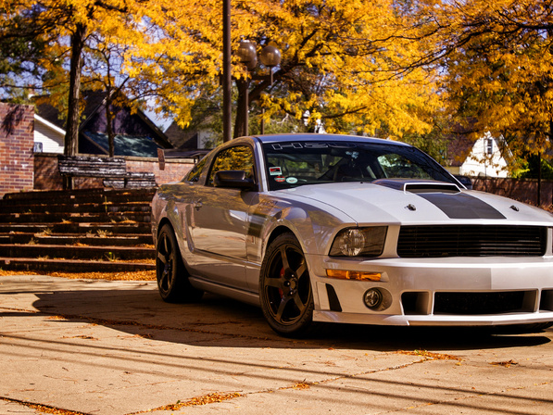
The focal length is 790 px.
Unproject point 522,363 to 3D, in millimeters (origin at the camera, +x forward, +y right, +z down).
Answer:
(4623, 1434, 908)

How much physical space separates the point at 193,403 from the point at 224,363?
38.9 inches

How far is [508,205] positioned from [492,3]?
19.3 ft

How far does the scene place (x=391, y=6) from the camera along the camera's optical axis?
2125 centimetres

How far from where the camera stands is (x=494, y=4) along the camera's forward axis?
34.9 feet

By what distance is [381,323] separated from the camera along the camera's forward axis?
16.4 feet

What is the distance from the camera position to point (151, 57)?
751 inches

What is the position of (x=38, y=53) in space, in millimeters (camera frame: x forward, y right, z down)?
(27919, -8387, -5434)

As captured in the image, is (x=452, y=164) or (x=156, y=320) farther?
(x=452, y=164)

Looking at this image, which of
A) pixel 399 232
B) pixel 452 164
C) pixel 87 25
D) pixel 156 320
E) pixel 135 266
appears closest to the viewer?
pixel 399 232

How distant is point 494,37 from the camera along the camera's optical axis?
1270 centimetres

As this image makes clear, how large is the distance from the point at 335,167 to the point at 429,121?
63.4 ft

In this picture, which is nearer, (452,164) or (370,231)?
(370,231)

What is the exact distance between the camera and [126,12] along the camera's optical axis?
18611mm

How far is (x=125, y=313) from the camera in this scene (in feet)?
23.0

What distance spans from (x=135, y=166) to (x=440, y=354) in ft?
68.3

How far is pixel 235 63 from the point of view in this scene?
64.8 ft

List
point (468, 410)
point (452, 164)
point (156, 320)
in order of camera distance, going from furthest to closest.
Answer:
point (452, 164)
point (156, 320)
point (468, 410)

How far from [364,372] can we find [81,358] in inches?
66.9

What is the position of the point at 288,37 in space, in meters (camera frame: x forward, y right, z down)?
(21.74, 0.33, -4.66)

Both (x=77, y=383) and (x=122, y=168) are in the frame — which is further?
(x=122, y=168)

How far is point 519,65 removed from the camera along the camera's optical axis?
16912mm

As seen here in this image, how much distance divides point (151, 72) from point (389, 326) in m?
17.0
